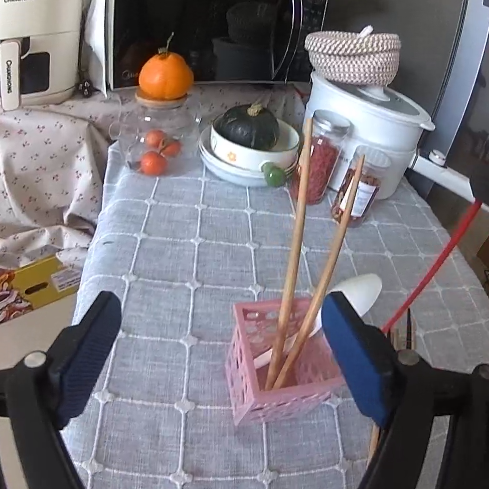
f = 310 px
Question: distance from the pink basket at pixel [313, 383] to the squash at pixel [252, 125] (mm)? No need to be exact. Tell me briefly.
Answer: About 385 millimetres.

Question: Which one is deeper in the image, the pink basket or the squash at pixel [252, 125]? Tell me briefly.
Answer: Farther: the squash

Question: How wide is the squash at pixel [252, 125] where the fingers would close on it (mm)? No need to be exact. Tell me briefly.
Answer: Looks like 95 millimetres.

